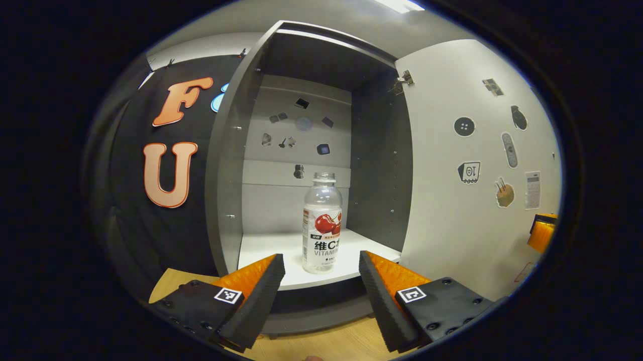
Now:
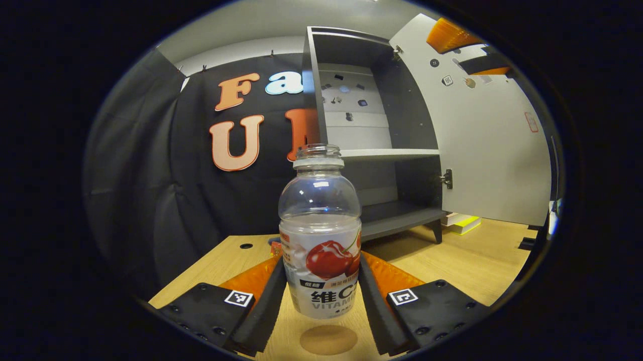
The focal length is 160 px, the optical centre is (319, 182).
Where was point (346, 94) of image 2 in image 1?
[304, 133]
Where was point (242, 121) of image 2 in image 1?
[174, 147]
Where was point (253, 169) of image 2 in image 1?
[184, 210]
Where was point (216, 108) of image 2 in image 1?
[154, 122]
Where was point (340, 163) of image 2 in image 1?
moved
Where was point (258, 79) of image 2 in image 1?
[210, 87]
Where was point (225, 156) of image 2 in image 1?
[156, 188]
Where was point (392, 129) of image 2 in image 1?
[352, 191]
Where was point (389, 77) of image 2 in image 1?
[372, 118]
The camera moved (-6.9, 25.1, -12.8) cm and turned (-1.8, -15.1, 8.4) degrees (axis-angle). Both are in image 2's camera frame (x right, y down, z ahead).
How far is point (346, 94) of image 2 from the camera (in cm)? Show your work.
In image 1: (304, 133)
Lens distortion: too large to triangulate
Depth ≈ 61.0 cm
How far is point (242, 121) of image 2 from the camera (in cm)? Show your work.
In image 1: (174, 147)
Lens distortion: too large to triangulate
Depth ≈ 68.8 cm
